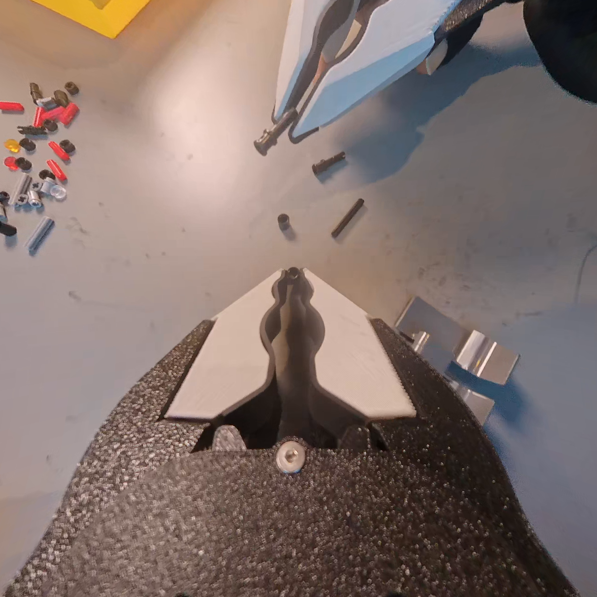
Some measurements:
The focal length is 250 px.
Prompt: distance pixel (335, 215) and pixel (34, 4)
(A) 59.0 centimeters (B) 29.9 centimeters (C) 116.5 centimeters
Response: B

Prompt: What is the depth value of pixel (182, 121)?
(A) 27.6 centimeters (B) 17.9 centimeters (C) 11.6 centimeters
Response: B

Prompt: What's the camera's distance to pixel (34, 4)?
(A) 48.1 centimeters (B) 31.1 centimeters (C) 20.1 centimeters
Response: C

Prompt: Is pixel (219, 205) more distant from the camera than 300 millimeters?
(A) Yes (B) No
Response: B

